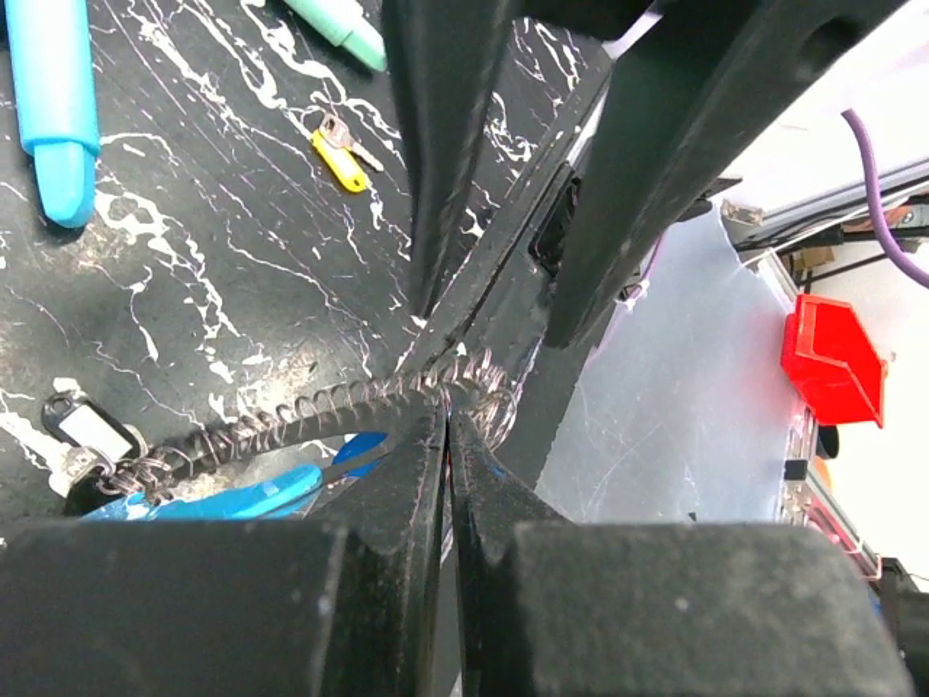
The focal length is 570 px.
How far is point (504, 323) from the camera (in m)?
0.468
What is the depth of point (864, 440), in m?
2.345
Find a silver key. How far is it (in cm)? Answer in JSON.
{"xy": [334, 129], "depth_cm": 39.1}
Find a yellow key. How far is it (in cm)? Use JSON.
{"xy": [340, 160], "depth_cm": 38.7}
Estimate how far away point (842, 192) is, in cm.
70.3
